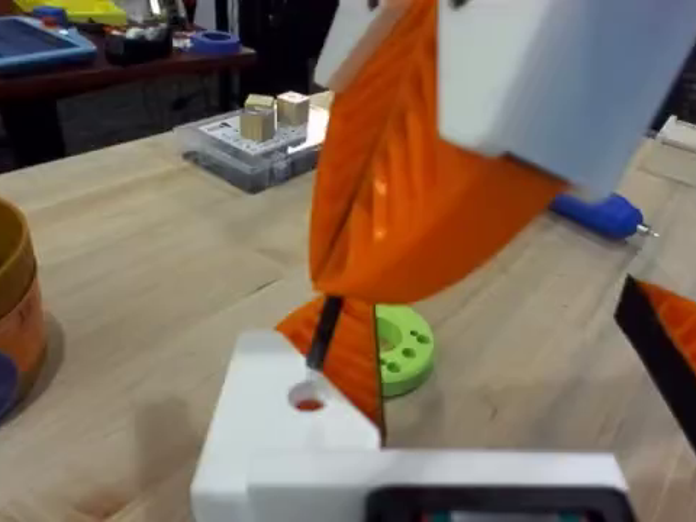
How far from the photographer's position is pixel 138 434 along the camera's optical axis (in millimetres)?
316

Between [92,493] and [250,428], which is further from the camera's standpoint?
[92,493]

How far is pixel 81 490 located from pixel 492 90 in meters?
0.296

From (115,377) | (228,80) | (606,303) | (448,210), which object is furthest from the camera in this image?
(228,80)

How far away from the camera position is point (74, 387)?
1.116 ft

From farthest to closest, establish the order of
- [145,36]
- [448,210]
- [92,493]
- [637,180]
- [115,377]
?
[145,36] → [637,180] → [115,377] → [92,493] → [448,210]

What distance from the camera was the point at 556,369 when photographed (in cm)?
38.8

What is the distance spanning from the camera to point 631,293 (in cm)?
12.4

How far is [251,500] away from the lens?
7.1 cm

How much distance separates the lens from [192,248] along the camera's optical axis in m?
0.474

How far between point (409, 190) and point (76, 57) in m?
1.318

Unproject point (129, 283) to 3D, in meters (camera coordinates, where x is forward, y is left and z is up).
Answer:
(0.427, 0.172, -0.018)

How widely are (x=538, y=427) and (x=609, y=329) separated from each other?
13.9cm

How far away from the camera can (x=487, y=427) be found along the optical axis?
0.339 meters

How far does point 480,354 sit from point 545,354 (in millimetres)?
53

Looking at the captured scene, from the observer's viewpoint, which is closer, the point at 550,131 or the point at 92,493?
the point at 550,131

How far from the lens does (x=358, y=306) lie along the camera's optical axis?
0.114 metres

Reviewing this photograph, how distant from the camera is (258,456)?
7.4 cm

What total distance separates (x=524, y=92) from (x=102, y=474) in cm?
29.9

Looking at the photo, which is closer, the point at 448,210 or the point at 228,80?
the point at 448,210

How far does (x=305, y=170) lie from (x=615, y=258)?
35.1cm

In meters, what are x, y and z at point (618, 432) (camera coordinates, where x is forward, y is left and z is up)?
(0.342, -0.181, -0.115)

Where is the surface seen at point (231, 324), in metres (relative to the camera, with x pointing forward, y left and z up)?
(0.399, 0.086, -0.047)
